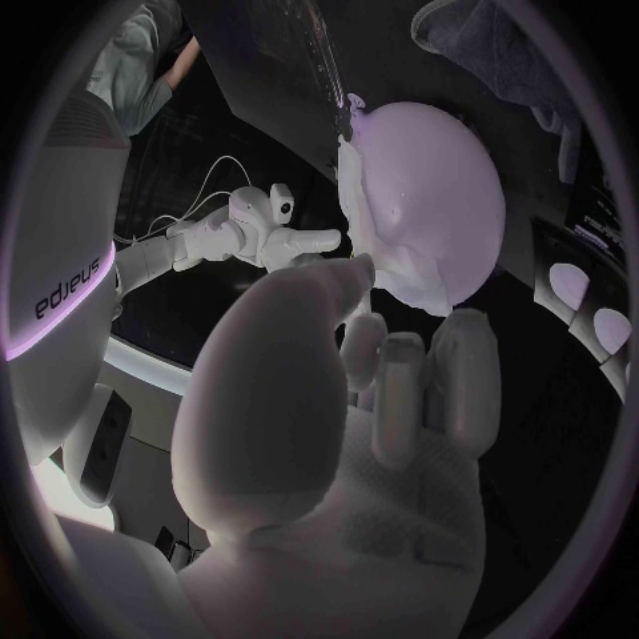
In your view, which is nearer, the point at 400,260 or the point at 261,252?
the point at 400,260

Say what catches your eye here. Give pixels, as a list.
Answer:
- balloon (433, 200)

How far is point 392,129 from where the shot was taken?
92 millimetres

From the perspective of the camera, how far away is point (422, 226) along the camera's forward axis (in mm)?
115

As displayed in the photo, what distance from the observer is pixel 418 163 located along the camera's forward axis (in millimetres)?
92

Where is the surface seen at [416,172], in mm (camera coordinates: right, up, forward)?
(64, 80, 96)

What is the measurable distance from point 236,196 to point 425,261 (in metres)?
0.293

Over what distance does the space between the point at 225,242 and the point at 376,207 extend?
281 millimetres

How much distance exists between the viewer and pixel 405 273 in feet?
0.455

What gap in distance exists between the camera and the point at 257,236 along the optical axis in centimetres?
28.1

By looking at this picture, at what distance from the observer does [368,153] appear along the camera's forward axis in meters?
0.108

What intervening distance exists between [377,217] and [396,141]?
0.157ft

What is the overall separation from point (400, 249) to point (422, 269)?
0.022m

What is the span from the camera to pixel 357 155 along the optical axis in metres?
0.115

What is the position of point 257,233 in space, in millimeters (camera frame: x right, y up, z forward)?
(-106, 116, 278)

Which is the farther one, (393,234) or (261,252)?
(261,252)

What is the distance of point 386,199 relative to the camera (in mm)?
116
